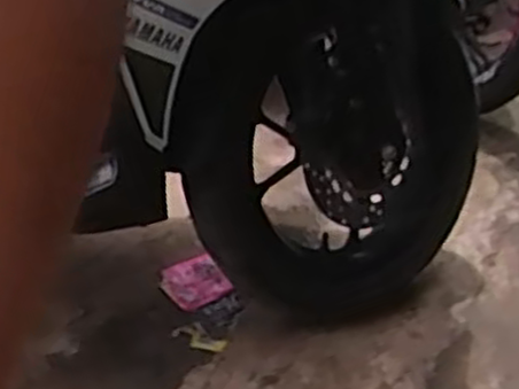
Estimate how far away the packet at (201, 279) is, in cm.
138.3
